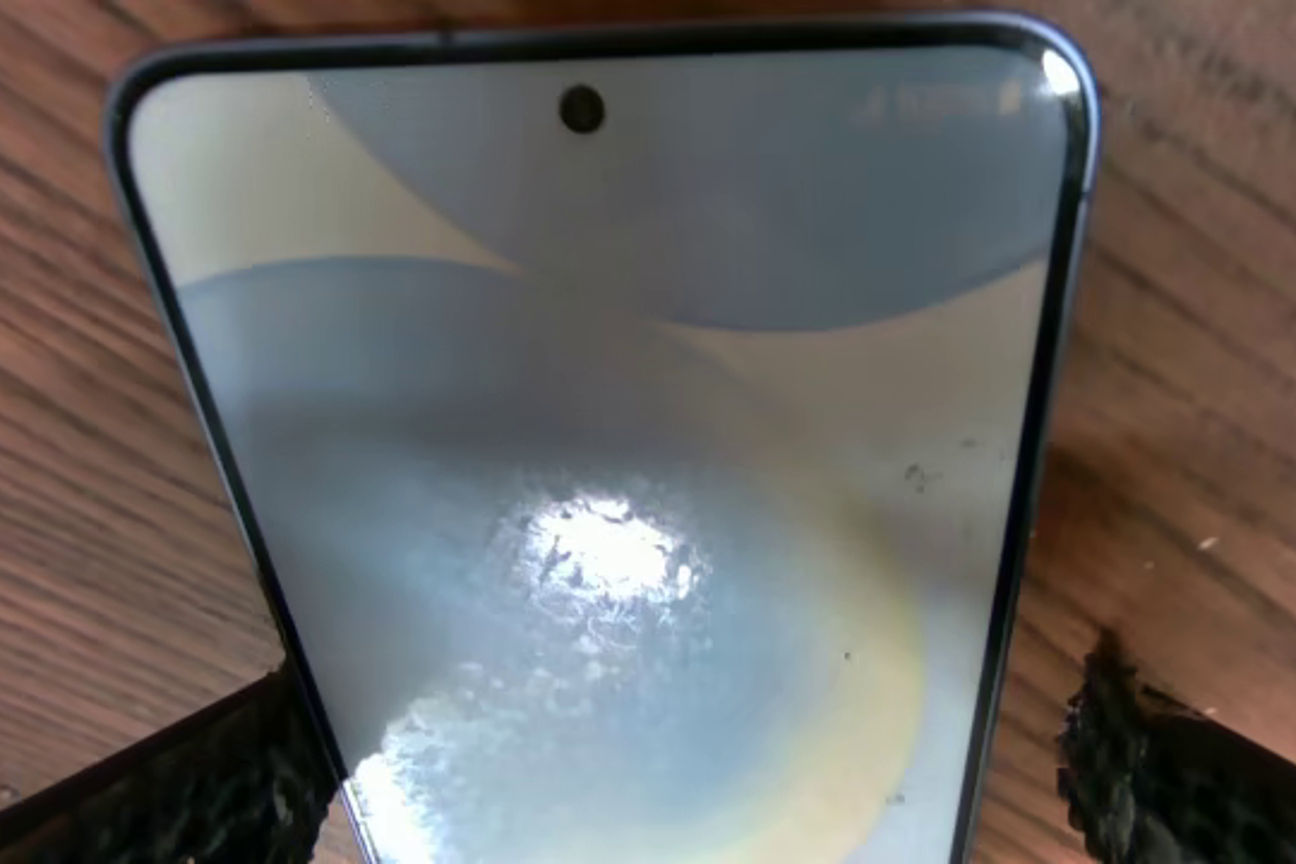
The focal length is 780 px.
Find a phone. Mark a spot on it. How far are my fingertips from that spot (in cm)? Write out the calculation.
Where the fingertips would meet: at (707, 708), depth ≈ 9.5 cm
Phone: at (613, 286), depth ≈ 6.8 cm
Ahead = object depth − fingertip depth = 6.8 − 9.5 = -2.7 cm
Right of the fingertips ≈ -0.8 cm
Down from the fingertips ≈ -4.6 cm
Distance = √(ahead² + right² + down²) = √((-2.7)² + (-0.8)² + (-4.6)²) = 5.4 cm
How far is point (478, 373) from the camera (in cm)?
7.2
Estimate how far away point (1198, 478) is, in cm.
8.2
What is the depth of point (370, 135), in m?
0.064
